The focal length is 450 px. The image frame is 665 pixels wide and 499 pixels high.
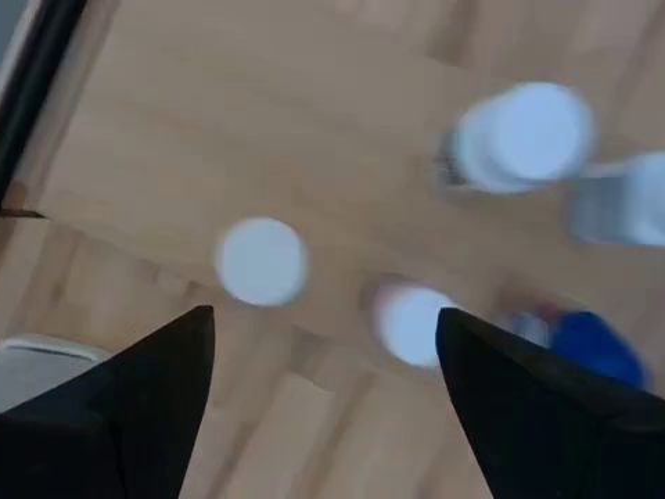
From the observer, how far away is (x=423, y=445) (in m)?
0.353

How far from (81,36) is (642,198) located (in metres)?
0.374

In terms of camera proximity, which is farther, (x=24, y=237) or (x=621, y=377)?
(x=24, y=237)

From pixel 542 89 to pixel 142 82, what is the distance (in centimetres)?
23.1

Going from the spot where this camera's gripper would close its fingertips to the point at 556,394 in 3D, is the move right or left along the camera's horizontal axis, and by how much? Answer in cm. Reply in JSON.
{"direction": "right", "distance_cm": 3.3}

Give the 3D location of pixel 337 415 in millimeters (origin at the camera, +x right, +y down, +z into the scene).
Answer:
(3, 128, 347)

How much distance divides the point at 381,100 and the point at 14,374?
27.8cm

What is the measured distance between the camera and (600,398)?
68 mm

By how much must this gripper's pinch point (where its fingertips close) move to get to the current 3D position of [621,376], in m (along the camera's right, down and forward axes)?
(0.130, 0.038, 0.103)

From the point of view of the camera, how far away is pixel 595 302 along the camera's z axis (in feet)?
1.006

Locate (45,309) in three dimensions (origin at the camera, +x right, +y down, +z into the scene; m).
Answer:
(-0.223, 0.047, 0.327)

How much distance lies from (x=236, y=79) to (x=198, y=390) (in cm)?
24.2

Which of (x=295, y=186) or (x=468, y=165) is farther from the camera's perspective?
(x=295, y=186)

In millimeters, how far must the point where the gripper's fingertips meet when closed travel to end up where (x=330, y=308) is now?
187

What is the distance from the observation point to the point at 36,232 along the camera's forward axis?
1.061 ft

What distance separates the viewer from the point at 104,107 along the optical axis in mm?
279

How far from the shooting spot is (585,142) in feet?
0.670

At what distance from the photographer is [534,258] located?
0.993ft

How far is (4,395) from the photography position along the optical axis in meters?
0.222

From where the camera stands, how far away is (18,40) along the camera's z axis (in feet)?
0.991

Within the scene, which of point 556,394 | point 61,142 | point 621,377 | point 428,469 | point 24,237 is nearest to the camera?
point 556,394

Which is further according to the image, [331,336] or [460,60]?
[460,60]

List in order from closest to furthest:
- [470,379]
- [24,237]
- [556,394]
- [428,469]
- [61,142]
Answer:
[556,394]
[470,379]
[61,142]
[24,237]
[428,469]

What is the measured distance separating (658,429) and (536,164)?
164 millimetres

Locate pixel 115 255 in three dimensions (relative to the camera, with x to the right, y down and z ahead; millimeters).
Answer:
(-166, 5, 329)

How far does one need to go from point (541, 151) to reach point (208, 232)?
194 mm

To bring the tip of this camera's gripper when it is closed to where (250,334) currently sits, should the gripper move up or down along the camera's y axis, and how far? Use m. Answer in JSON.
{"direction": "down", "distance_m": 0.045}
